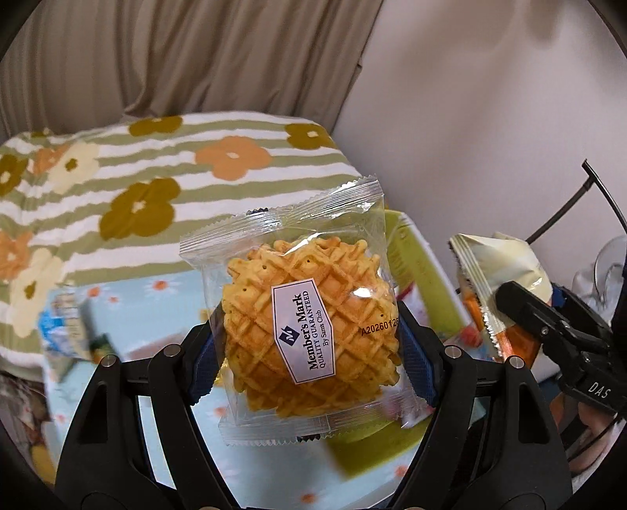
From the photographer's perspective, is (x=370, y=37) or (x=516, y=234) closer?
(x=516, y=234)

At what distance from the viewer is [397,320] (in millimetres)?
100

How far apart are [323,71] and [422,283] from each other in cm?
130.2

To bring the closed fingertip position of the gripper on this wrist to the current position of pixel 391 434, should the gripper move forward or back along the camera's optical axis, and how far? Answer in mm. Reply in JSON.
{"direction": "forward", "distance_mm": 112}

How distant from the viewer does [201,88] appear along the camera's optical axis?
1.009m

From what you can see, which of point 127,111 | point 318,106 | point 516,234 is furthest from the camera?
point 318,106

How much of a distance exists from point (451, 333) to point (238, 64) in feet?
4.490

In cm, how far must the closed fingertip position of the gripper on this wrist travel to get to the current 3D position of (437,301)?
27.5

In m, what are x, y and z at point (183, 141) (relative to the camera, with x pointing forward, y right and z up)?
(0.857, -0.556, 0.424)

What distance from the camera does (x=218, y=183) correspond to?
786 mm

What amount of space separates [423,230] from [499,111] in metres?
0.606

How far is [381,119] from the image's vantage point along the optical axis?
3.535 feet

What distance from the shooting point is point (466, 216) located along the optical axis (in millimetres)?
789

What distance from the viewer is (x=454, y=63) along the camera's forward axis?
649 millimetres

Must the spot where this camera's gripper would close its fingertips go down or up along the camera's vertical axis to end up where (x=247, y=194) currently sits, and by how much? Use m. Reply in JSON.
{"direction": "up", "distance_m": 0.191}

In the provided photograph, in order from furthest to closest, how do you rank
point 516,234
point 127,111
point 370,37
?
point 370,37 > point 127,111 > point 516,234

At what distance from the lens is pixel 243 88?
1094 mm

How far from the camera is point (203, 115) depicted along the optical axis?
3.191 ft

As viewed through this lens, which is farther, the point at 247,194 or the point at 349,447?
the point at 247,194

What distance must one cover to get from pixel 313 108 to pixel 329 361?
4.916 feet

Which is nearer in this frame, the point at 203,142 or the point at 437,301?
the point at 437,301

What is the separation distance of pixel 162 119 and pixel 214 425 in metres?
1.213

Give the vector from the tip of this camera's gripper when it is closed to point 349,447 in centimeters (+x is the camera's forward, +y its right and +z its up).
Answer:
(11.2, 5.0, -25.3)

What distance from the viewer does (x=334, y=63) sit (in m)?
1.103

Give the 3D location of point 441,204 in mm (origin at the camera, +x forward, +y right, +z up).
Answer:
(882, 520, 150)

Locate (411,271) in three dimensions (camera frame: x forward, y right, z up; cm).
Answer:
(37.5, 16.2, -5.0)

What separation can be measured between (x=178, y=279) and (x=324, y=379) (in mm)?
360
